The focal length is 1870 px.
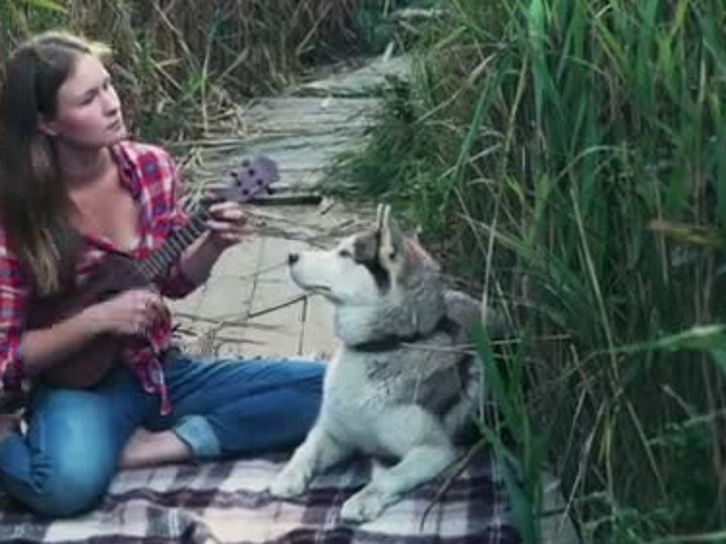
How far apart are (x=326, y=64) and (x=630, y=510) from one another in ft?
18.3

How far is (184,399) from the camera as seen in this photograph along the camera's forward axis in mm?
4188

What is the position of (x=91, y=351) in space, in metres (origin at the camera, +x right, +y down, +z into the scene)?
(-0.58, 0.17, 3.99)

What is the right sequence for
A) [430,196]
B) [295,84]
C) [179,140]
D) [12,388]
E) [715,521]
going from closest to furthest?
[715,521], [12,388], [430,196], [179,140], [295,84]

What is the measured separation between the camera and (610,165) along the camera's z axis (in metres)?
3.34

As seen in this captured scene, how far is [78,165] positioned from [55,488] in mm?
722

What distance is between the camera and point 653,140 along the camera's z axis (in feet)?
10.2

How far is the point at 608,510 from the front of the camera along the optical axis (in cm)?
331

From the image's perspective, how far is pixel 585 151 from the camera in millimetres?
3237

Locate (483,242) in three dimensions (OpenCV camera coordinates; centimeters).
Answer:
(26, -6, 404)

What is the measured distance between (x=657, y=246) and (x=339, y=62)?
556 cm

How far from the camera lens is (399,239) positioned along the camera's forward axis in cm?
384

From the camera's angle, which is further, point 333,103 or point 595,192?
point 333,103

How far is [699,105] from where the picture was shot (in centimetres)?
274

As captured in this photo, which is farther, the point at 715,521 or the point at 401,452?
the point at 401,452

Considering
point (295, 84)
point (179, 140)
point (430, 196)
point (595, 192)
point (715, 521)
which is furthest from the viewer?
point (295, 84)

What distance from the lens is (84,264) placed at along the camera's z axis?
3.97 meters

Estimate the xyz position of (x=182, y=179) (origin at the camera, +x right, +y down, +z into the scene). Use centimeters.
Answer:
(-60, -31, 625)

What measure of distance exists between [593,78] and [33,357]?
1331 millimetres

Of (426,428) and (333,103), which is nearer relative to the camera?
(426,428)

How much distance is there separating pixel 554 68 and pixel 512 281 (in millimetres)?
510

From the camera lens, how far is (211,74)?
7.42 metres

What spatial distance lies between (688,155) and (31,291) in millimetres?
1655
